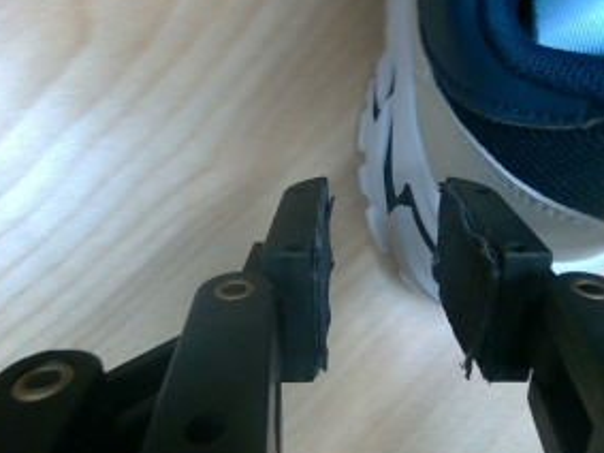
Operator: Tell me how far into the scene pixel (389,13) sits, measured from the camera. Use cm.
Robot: 15.1 cm.
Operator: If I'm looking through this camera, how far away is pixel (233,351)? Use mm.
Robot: 65 mm.
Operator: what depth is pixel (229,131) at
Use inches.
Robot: 6.0 in.
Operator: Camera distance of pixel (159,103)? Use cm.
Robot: 15.2 cm.
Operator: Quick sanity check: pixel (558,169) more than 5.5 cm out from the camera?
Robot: Yes.
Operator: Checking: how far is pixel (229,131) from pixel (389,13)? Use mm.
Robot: 65 mm.
